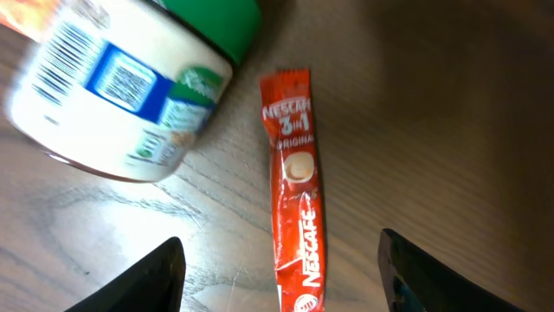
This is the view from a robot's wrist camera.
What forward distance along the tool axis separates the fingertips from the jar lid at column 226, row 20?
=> Approximately 3.8 cm.
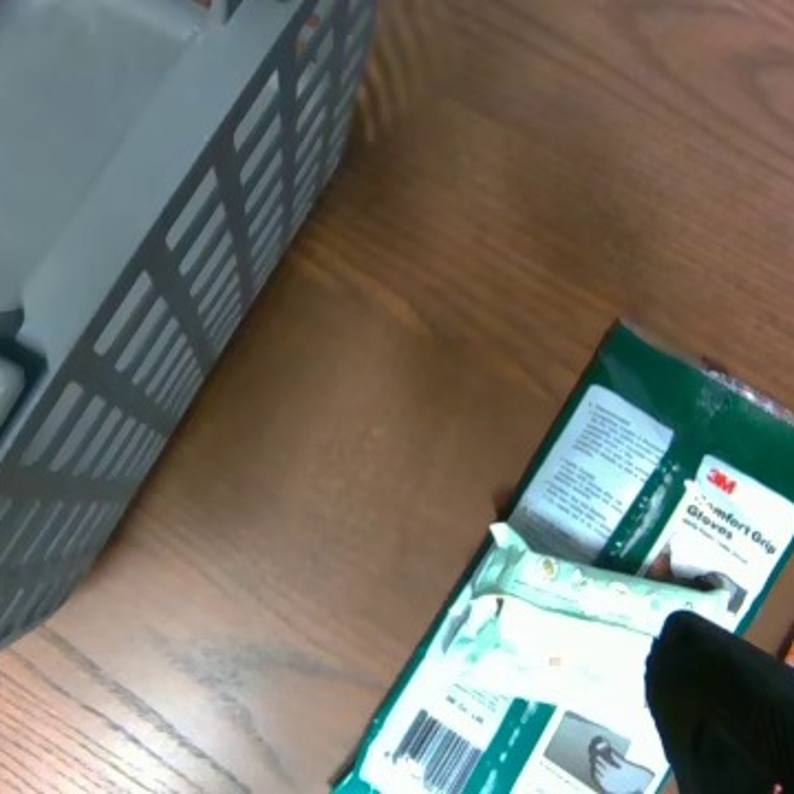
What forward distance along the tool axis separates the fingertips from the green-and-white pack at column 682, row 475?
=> Approximately 25.3 cm.
